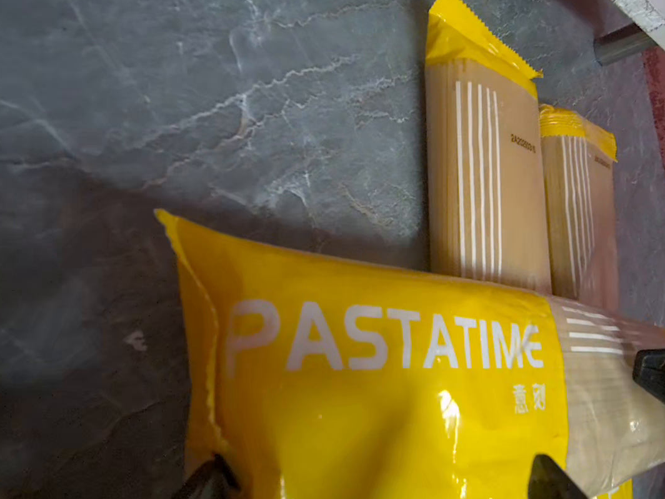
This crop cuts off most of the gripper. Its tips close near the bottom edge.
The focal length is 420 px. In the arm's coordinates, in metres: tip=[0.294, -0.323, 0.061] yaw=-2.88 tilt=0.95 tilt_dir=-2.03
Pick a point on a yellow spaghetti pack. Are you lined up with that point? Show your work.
Yellow spaghetti pack: pixel (384, 393)
Spot straight below the gripper: (361, 480)
Offset right in the picture ≈ 0.008 m
Offset up in the picture ≈ 0.018 m
Picture right, in the arm's axes = (cos(yaw), sin(yaw)) = (cos(-2.88), sin(-2.88)) = (-0.966, -0.259)
Picture up, in the arm's axes = (-sin(yaw), cos(yaw)) = (0.259, -0.966)
Move = offset right × picture right + offset up × picture up = 0.008 × (-0.966, -0.259) + 0.018 × (0.259, -0.966) = (-0.003, -0.019) m
New position = tip + move = (0.294, -0.323) + (-0.003, -0.019) = (0.291, -0.342) m
Length of the move = √((-0.003)² + (-0.019)²) = 0.019 m
Lined up (within 0.02 m)? 0.019 < 0.02, so yes
